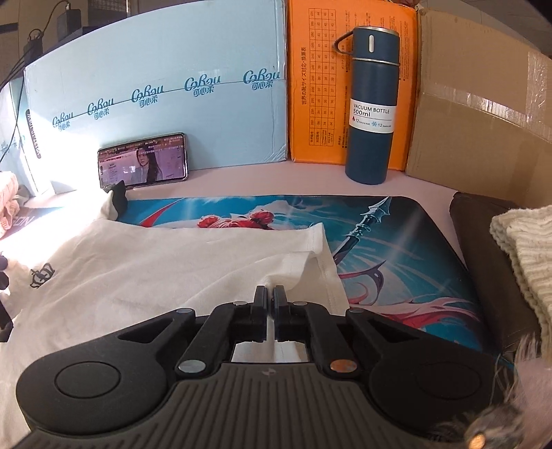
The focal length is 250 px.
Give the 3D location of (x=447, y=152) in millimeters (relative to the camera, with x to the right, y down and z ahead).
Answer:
(277, -119, 311)

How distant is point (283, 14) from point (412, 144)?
27.9 centimetres

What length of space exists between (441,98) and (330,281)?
1.034 ft

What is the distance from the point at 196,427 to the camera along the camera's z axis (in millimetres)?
36

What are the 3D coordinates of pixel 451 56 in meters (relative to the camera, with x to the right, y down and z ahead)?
(0.260, -0.243, 0.227)

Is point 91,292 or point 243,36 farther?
point 243,36

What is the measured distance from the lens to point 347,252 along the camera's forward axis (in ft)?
0.761

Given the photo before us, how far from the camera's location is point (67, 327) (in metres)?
0.153

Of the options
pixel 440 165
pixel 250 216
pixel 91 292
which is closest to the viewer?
pixel 91 292

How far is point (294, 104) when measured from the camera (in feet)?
1.189

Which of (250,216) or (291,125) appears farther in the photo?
(291,125)

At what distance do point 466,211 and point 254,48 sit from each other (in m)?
0.353

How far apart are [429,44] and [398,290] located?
33.5cm

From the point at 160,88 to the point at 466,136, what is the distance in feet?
1.533

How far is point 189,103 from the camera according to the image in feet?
1.125

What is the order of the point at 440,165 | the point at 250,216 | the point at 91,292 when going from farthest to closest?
the point at 440,165, the point at 250,216, the point at 91,292

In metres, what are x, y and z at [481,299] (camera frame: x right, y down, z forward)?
(0.183, 0.060, 0.157)

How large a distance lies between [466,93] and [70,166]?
668mm

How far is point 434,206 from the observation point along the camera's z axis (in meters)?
0.295

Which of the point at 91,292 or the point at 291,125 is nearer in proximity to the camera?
the point at 91,292

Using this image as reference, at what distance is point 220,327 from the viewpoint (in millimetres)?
78

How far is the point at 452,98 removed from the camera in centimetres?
26.2

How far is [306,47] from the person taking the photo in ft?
1.007
